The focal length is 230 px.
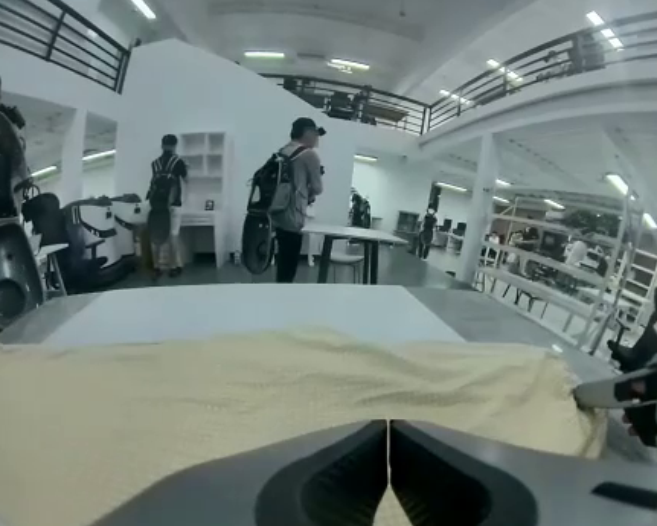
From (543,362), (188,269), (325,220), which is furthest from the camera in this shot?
(325,220)

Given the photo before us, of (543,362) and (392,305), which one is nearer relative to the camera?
(543,362)

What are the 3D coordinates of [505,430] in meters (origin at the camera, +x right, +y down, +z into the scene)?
(0.161, 0.156, 0.138)

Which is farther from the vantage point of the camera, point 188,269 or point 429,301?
point 188,269

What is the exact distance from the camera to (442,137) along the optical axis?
420.5cm

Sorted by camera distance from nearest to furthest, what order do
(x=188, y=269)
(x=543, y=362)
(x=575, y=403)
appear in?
(x=575, y=403) < (x=543, y=362) < (x=188, y=269)

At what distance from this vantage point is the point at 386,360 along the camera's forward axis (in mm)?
254

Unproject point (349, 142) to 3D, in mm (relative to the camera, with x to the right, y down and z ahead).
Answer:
(296, -2067, 3833)

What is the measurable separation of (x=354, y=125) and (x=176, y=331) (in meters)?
5.718

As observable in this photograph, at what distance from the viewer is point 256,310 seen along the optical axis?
1.361 ft

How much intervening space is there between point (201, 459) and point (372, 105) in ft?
21.234

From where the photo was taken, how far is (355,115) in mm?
5235

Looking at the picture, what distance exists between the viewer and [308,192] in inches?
75.01

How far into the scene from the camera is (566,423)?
0.119 m

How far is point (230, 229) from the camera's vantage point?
3.758 metres

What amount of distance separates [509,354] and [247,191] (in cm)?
400.6

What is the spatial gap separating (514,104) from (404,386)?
3.847m

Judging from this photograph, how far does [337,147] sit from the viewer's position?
3815mm

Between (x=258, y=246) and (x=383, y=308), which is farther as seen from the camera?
(x=258, y=246)

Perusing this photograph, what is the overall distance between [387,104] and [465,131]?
2615 mm

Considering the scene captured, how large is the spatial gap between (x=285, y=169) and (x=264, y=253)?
655 millimetres

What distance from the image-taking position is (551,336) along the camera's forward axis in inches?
12.66

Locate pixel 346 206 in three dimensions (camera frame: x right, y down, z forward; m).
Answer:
(0.298, -0.983, 4.032)
